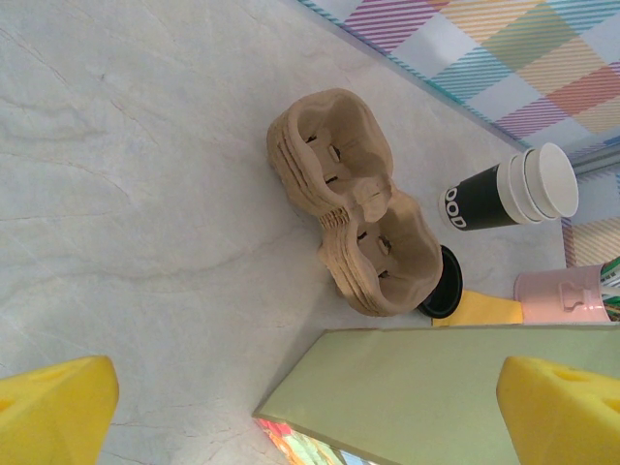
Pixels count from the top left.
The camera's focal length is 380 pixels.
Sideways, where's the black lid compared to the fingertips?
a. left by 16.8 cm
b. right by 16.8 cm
b.
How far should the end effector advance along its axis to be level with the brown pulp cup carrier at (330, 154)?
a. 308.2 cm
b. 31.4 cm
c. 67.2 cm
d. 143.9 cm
b.
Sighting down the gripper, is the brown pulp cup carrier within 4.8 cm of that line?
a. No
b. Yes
b.
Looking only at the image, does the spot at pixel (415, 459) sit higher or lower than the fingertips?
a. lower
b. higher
a.
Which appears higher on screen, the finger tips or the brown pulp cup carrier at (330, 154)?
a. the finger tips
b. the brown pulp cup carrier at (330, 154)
b.
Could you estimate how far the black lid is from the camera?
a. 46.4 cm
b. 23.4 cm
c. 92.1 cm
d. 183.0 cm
a.
